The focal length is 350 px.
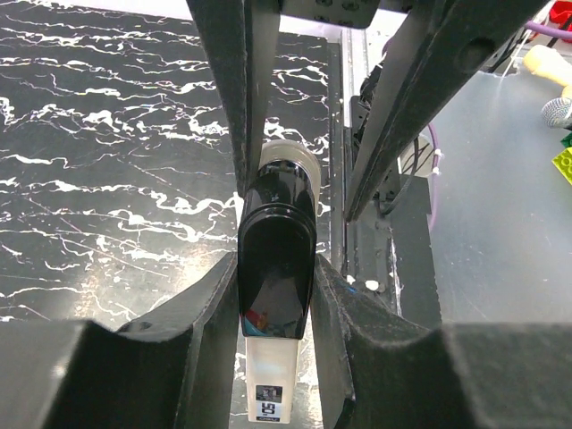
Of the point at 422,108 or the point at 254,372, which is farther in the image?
the point at 254,372

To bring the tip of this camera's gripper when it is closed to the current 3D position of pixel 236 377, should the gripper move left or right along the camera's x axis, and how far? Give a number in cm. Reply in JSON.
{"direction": "left", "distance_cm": 4.4}

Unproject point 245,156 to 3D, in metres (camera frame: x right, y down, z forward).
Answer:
(-0.013, -0.022, 0.130)

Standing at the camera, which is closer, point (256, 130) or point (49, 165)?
point (256, 130)

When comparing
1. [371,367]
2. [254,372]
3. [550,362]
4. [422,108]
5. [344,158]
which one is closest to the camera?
[550,362]

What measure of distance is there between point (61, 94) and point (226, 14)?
1.847ft

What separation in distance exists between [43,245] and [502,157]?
0.686 metres

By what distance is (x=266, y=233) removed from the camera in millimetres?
117

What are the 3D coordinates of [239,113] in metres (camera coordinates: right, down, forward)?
(-0.013, -0.035, 0.116)

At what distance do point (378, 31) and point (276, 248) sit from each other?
71.5cm

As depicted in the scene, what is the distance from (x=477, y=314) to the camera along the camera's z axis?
44.1 centimetres

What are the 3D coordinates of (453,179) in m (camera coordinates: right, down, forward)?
(0.270, -0.059, 0.541)

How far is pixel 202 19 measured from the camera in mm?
95

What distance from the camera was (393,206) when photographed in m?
0.491

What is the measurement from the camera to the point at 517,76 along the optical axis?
676 millimetres

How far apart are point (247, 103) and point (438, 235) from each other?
0.446 metres

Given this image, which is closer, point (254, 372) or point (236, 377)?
point (254, 372)

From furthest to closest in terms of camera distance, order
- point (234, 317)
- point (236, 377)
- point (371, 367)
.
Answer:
1. point (236, 377)
2. point (234, 317)
3. point (371, 367)

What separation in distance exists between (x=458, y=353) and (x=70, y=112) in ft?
2.007

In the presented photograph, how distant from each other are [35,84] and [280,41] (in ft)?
1.362

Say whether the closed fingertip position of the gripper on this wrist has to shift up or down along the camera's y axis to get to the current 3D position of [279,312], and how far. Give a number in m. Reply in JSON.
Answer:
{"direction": "down", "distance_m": 0.018}

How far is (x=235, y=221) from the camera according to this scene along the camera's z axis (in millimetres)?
463

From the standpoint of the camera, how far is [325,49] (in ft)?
2.140

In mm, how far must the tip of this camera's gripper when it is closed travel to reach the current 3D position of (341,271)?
317

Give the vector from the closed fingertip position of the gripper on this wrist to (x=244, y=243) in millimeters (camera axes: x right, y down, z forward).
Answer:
(-10, -9, -30)

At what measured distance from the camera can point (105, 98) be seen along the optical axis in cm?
53.9

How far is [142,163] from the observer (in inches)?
19.33
